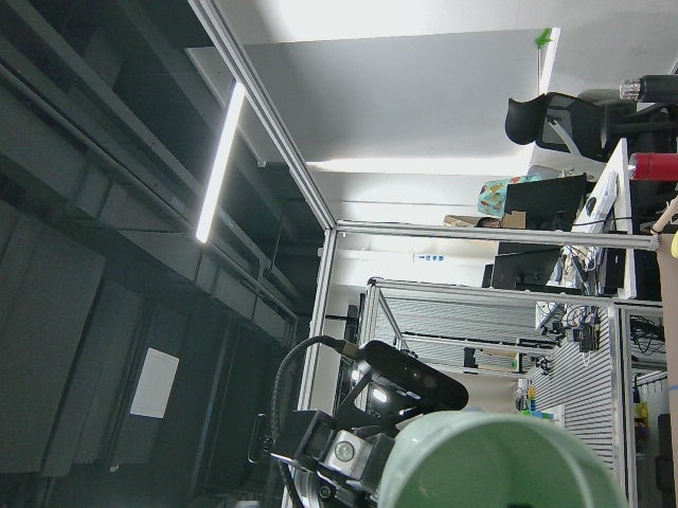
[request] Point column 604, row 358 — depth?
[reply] About 183.3 centimetres.
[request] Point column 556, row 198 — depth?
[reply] About 209.9 centimetres.
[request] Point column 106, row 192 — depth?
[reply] About 286.5 centimetres.
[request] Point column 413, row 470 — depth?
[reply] About 17.7 centimetres.
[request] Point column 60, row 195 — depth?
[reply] About 253.6 centimetres.
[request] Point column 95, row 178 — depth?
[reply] About 278.0 centimetres.
